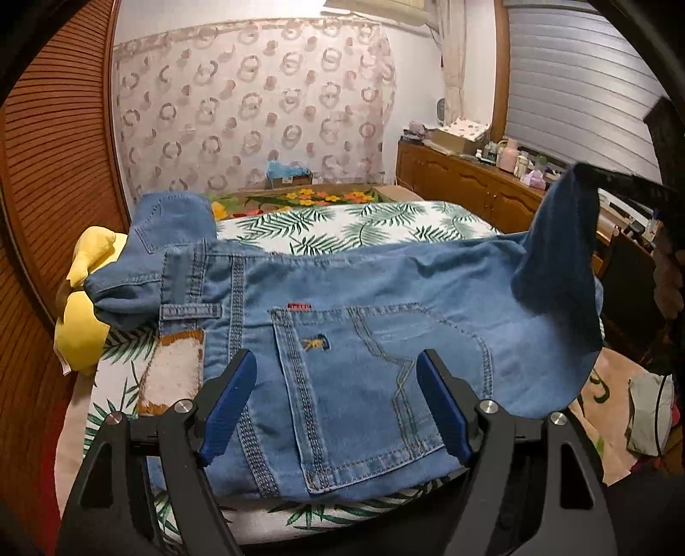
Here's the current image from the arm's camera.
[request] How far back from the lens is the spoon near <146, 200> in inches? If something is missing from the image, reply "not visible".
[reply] not visible
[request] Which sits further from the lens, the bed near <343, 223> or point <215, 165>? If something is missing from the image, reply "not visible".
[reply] point <215, 165>
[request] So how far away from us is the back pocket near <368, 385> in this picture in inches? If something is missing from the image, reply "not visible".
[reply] 6.9 inches
